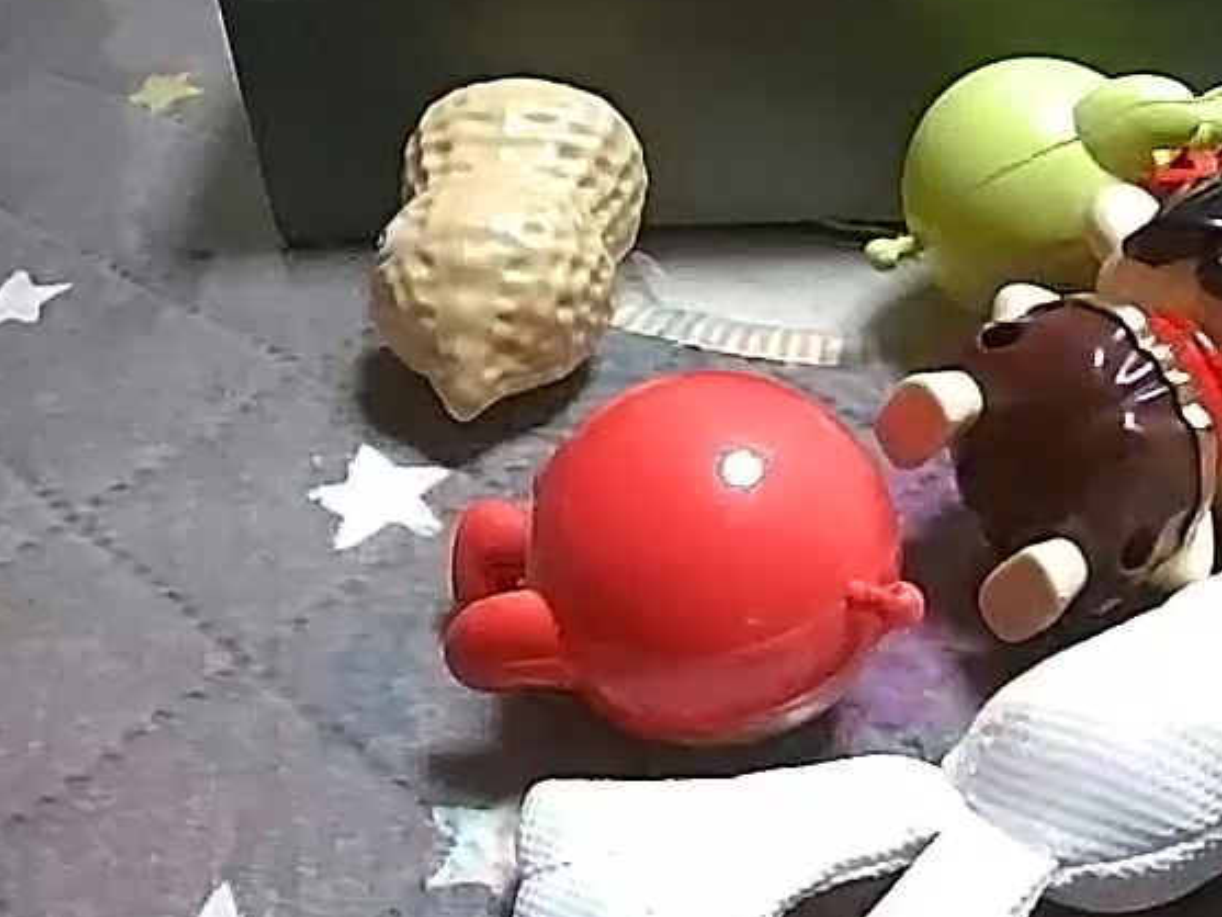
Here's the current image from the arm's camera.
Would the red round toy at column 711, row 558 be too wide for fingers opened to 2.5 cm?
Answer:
Yes
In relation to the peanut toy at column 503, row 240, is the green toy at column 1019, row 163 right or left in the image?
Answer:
right
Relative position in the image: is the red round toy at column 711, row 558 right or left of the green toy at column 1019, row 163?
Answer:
left
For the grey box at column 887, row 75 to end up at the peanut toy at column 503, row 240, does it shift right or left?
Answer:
left
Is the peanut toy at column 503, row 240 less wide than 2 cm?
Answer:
No
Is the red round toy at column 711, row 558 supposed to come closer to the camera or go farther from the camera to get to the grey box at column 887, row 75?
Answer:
farther
